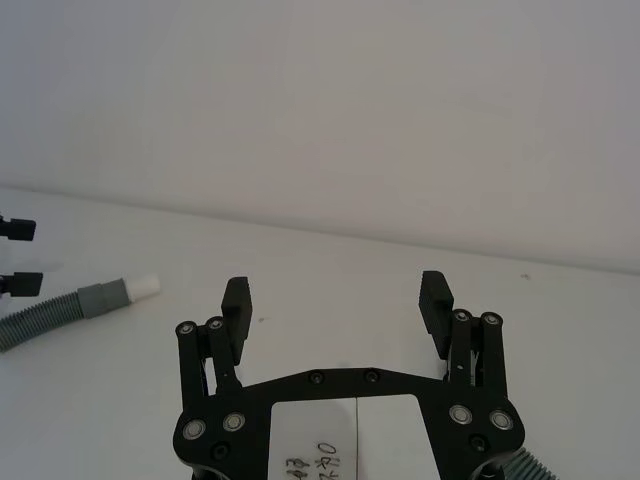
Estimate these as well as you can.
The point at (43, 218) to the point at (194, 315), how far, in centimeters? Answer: 28 cm.
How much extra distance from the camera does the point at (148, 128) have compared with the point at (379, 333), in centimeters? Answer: 13 cm.
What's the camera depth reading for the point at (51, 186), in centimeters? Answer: 55 cm.
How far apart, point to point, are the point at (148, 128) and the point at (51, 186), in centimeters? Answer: 20 cm.
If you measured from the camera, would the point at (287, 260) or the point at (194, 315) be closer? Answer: The point at (194, 315).
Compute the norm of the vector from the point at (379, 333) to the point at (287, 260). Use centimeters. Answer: 14 cm.
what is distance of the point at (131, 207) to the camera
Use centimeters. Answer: 52 cm.
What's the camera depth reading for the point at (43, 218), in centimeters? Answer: 48 cm.
